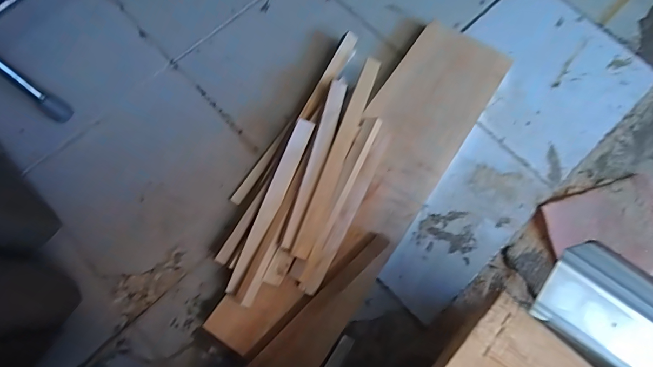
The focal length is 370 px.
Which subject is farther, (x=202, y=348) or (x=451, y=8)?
(x=451, y=8)

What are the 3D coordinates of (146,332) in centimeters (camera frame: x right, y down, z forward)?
(-25.4, 21.1, 52.4)

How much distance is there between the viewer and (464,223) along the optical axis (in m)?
0.561

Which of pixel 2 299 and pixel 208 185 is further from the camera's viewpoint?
pixel 208 185

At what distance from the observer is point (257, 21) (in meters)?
0.667

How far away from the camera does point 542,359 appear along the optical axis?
27.7 cm

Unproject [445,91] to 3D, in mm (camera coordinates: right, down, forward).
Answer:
(188, -145, 584)

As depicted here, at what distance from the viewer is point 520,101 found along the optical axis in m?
0.611

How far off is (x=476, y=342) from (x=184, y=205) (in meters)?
0.441

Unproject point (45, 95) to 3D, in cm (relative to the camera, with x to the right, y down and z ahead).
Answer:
(-43.1, -13.5, 56.6)

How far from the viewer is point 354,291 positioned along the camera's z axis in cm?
49.6

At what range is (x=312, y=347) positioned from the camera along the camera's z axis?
0.480 metres

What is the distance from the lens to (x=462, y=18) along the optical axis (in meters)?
0.654

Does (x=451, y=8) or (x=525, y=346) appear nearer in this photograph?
(x=525, y=346)

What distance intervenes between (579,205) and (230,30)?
644 millimetres

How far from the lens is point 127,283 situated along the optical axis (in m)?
0.540

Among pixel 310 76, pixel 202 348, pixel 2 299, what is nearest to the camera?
pixel 2 299

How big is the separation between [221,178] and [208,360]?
262 mm

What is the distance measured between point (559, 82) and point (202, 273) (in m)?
0.652

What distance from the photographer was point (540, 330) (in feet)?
0.930

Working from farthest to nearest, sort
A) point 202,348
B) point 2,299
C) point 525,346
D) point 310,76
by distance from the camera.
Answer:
point 310,76 → point 202,348 → point 2,299 → point 525,346

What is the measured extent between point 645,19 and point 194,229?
84.8 centimetres

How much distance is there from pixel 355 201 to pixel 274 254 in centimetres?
13.7
